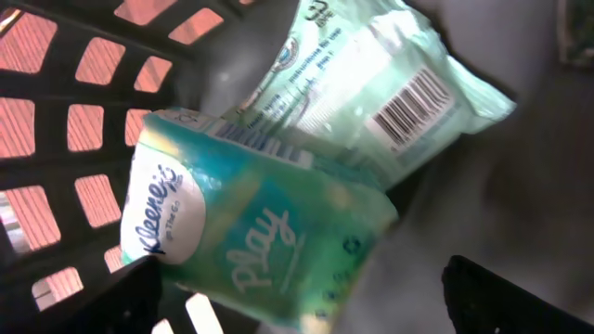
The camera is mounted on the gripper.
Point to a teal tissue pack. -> (251, 232)
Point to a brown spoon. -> not in the image
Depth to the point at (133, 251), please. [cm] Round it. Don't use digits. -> nine centimetres
